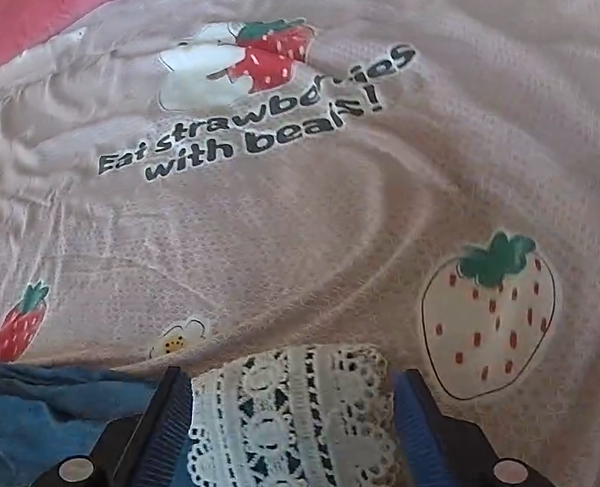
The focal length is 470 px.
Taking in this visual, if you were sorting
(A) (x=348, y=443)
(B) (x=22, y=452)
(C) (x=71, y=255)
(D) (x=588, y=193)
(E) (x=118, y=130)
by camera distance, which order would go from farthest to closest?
1. (E) (x=118, y=130)
2. (C) (x=71, y=255)
3. (B) (x=22, y=452)
4. (D) (x=588, y=193)
5. (A) (x=348, y=443)

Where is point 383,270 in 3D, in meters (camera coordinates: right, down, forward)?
(0.035, 0.011, 0.193)

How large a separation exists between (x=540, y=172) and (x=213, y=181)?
0.185 metres

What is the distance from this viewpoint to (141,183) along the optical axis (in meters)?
0.317

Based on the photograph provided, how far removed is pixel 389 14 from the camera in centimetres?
31.4

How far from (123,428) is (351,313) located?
0.374ft

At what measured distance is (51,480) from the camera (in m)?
0.067

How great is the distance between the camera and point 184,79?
1.240ft

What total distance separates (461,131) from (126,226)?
0.213 m

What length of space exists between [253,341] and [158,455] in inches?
4.40

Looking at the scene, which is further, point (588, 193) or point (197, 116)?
point (197, 116)

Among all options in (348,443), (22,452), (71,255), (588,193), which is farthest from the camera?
(71,255)

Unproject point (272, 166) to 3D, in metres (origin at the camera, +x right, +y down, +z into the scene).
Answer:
(-0.016, -0.045, 0.269)

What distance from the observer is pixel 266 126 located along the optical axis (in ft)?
0.969

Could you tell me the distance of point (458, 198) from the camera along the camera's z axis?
0.656 ft

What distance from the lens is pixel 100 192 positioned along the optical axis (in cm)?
33.4

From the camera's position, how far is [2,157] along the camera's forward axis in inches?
18.70

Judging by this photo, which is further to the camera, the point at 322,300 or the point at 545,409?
the point at 322,300

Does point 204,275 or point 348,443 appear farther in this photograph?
point 204,275

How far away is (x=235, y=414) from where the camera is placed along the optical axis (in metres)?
0.140

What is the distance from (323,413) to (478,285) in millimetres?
81

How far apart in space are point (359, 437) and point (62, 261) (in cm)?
26.3

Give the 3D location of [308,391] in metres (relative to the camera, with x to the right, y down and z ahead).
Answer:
(0.003, 0.044, 0.136)
